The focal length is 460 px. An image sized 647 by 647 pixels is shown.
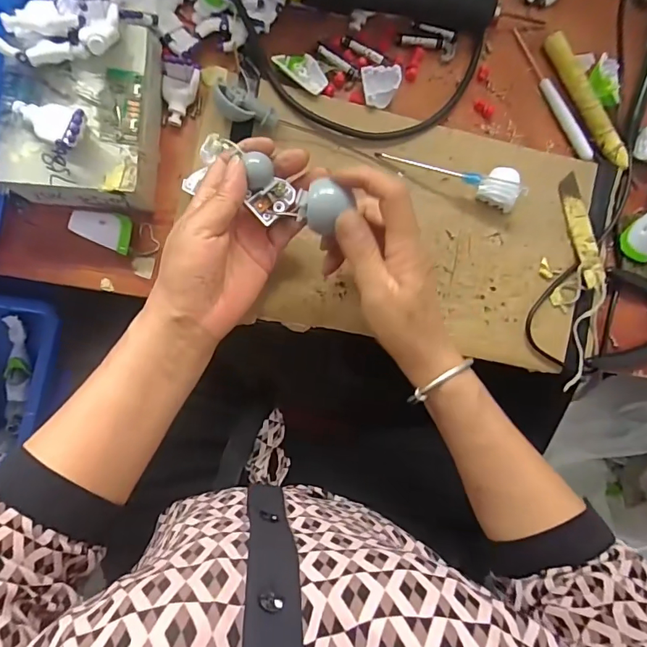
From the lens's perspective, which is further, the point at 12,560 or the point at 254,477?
the point at 254,477

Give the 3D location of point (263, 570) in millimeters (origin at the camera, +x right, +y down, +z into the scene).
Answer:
(-28, 115, 211)

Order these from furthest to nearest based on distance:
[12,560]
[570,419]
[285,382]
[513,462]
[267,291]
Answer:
[570,419] → [285,382] → [267,291] → [513,462] → [12,560]

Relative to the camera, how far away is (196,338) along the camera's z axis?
0.985 ft

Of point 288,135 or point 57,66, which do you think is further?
point 288,135

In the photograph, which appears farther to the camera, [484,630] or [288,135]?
[288,135]

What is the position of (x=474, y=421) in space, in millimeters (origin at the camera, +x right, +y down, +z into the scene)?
(101, 66, 305)

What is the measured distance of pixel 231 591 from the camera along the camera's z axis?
200mm

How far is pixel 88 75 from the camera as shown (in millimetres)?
318

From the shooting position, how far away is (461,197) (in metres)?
0.393

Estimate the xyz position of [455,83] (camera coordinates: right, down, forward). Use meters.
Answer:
(0.116, -0.212, 0.401)

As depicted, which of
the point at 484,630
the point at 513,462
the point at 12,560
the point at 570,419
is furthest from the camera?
the point at 570,419

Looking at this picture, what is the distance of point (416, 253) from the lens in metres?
0.280

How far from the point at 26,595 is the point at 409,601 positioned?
0.222 meters

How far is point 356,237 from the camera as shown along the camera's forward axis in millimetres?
280

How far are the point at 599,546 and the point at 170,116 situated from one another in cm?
45.1

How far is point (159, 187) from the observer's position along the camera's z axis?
37.1 cm

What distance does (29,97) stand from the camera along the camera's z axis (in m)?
0.310

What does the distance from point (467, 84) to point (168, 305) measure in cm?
31.9

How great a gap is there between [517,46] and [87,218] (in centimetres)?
39.7

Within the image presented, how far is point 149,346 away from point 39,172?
0.146 metres

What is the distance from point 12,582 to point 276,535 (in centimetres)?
15.7

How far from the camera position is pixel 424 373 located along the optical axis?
11.73 inches
